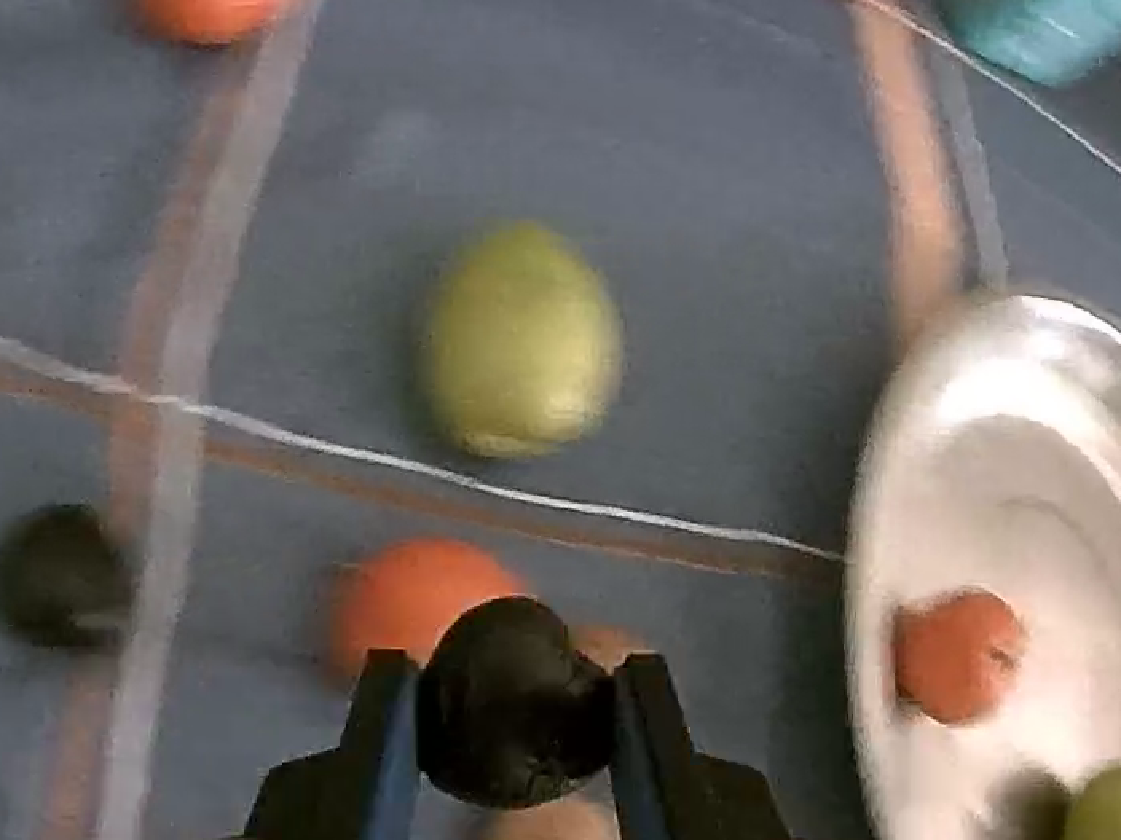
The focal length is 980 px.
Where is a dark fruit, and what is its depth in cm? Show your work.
Pixel: (512, 703)
Edges: (516, 596), (516, 810)
Apparent span = 810 - 596 = 214 px
Real span ~ 2.7 cm
Distance = focal length * real span / apparent span = 980 * 2.7 / 214 = 12.4 cm
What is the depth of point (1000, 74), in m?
0.357
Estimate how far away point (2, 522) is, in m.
0.169
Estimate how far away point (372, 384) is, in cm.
20.8
